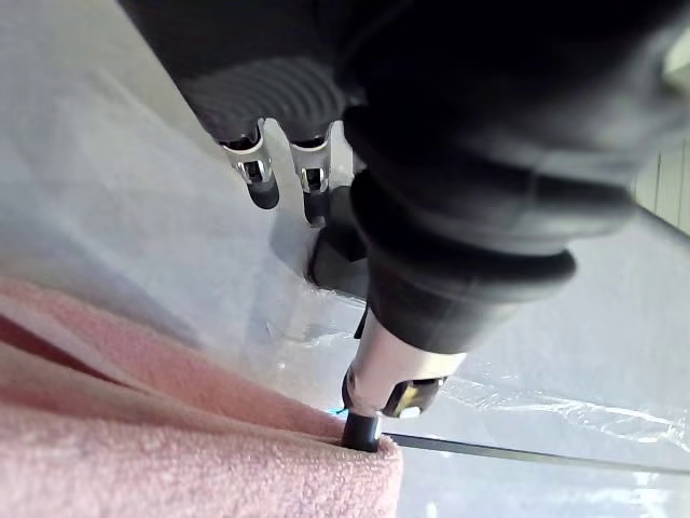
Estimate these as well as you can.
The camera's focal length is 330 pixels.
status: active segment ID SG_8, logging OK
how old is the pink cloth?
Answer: Can't tell its age from a photo.
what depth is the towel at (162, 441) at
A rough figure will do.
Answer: 8 cm
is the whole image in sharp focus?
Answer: No, parts look soft or blurry.
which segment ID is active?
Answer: SG_8
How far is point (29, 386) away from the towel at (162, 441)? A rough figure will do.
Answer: 4 cm
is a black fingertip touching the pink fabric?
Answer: Yes, it is.
